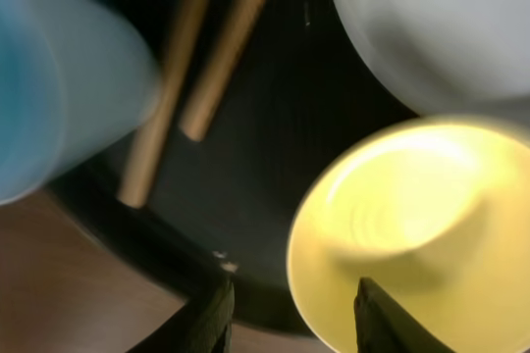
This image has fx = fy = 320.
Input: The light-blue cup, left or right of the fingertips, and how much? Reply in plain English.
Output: Relative to the jaws, the side-to-side position of the light-blue cup is 6.9 cm to the left.
